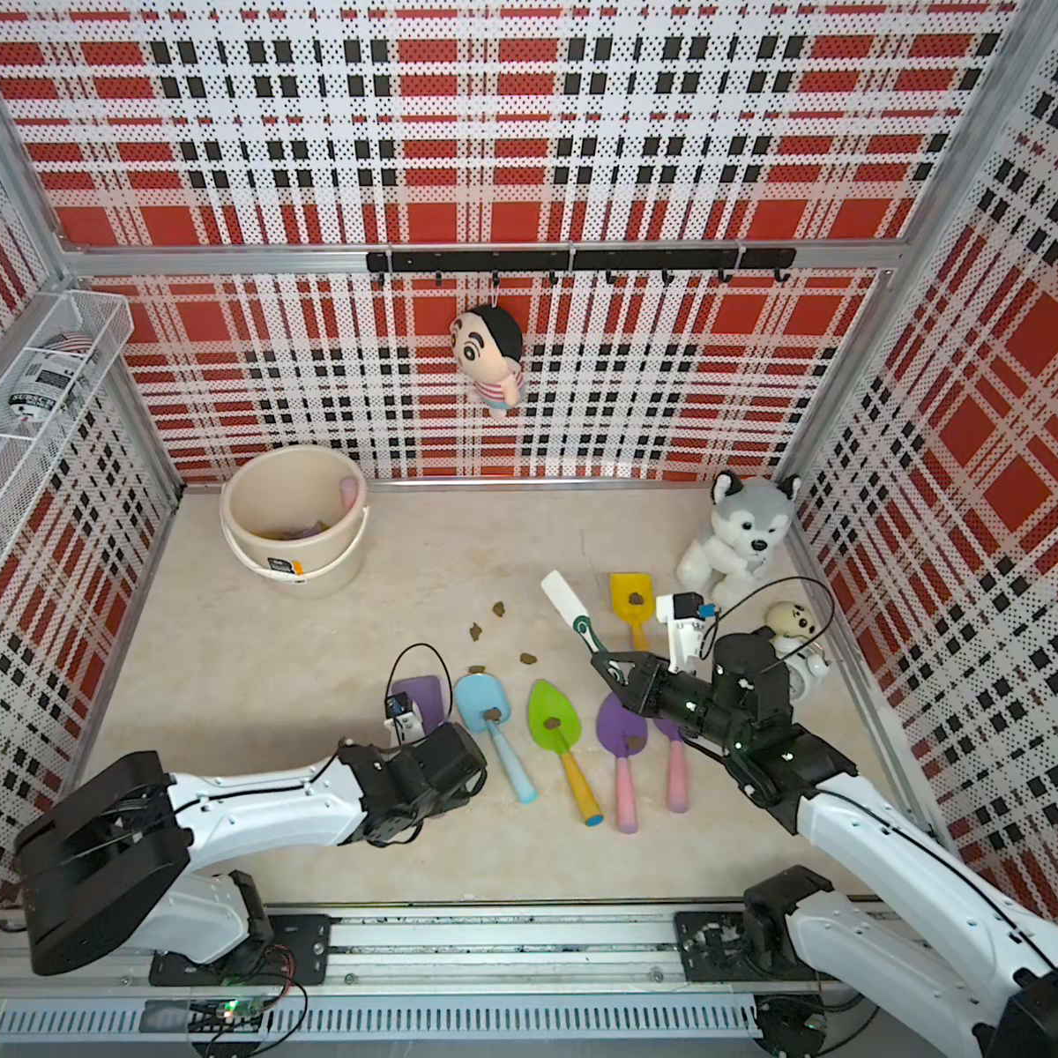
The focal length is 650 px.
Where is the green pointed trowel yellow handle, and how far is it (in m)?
(553, 714), 0.938 m
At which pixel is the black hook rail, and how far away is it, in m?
(494, 259), 0.902 m
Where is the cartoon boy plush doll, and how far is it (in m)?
(487, 342), 0.920 m
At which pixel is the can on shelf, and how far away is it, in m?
(43, 385), 0.780 m
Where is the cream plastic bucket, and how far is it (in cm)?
(279, 503), 100.4 cm
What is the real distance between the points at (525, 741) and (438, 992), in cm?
31.8
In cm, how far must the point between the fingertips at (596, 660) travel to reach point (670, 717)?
12.2
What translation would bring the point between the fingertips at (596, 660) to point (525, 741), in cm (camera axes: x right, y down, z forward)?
-7.4, 13.7, 12.0
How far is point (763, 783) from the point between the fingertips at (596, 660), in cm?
24.7
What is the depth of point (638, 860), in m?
0.817
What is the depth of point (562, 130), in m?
0.806
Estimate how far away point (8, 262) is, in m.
0.838
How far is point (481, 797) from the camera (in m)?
0.867
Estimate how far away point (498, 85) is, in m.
0.765
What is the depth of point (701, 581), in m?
1.063
